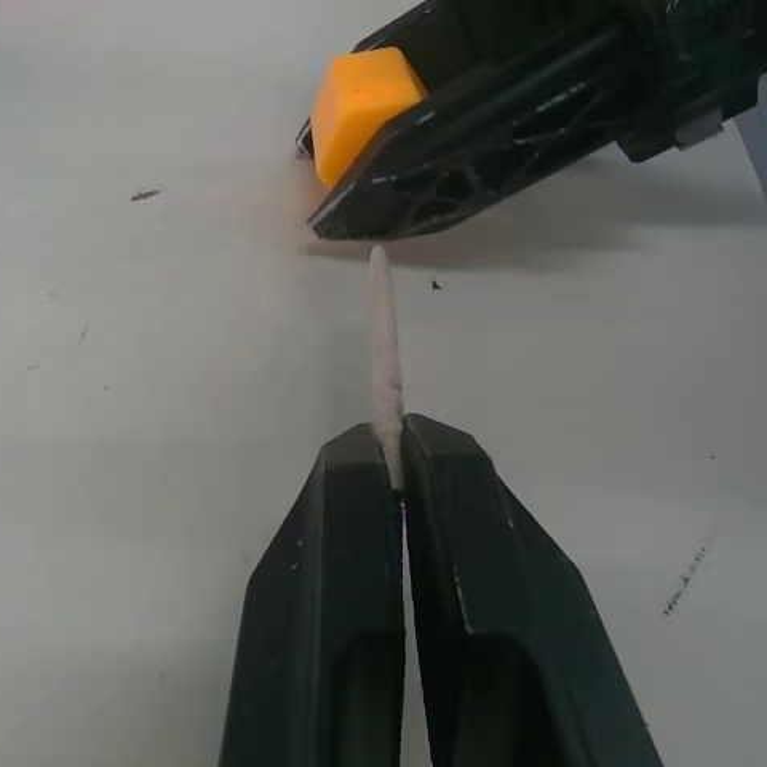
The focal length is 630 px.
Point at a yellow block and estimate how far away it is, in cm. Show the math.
Position in the image: (371, 87)
Edges: (313, 141), (402, 54)
Apparent span = √((402 − 313)² + (141 − 54)²) = 124 px
Real span ≈ 2.8 cm
Depth = focal length × real span ÷ apparent span = 630 × 2.8 ÷ 124 = 14.2 cm
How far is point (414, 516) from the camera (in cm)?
7.5
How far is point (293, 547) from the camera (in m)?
0.069
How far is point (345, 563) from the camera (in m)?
0.064
